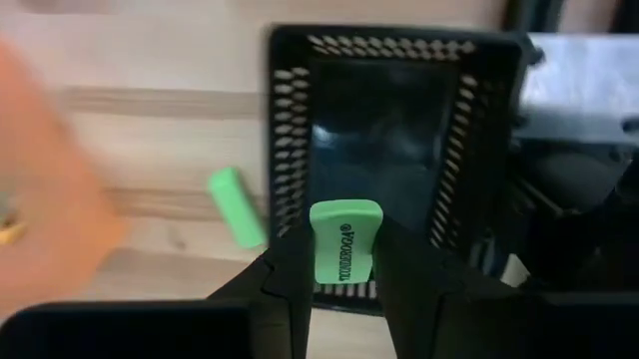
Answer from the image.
The surface at (64, 125) sits 236 mm from the camera.
When the surface at (326, 246) and the surface at (23, 180) are compared by camera distance, the farther is the surface at (23, 180).
Depth comparison of the surface at (130, 137) and the surface at (594, 128): the farther is the surface at (130, 137).
Comparing how far the surface at (448, 203) and the surface at (137, 130) are from the camera, the nearer is the surface at (448, 203).
